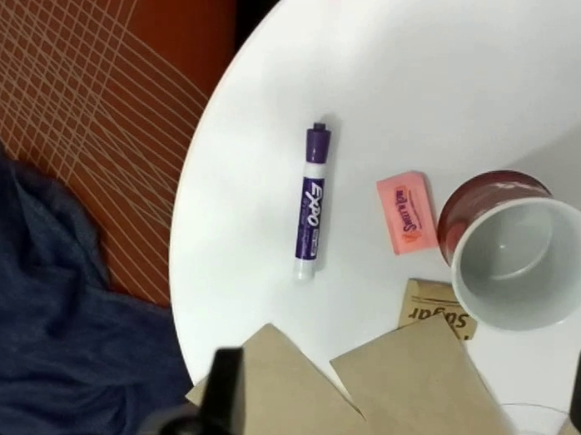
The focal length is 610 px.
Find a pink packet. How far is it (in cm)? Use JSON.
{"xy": [406, 211], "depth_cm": 46.2}
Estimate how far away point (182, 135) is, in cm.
73.4
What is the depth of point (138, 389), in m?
0.831
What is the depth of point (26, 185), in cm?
75.0
